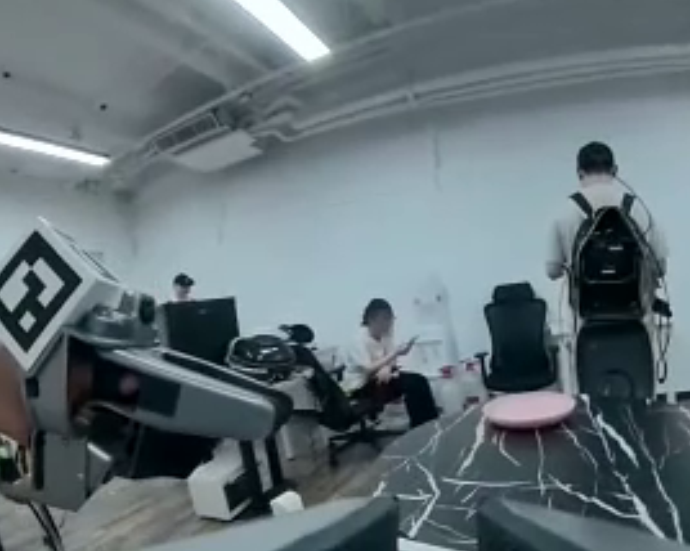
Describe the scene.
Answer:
This is an indoor workspace with pale walls, office chairs and a dark table with white vein-like lines, on which a pink round object rests. One person stands with their back to the camera wearing a black backpack, another sits looking at something in their hand, and a third is partly visible behind a dark screen or panel. A grey mechanical arm with a black-and-white square marker is on the left.
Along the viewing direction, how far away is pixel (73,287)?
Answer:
0.21 metres
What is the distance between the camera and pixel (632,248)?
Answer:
1.40 metres
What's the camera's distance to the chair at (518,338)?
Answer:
2.74 metres
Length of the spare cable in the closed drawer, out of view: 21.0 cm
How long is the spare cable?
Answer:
The spare cable is 21.0 cm long.
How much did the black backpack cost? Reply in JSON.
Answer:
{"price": null, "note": "can't tell from the photo"}
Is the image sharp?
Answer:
No, the image looks soft and somewhat blurry, especially in the background.
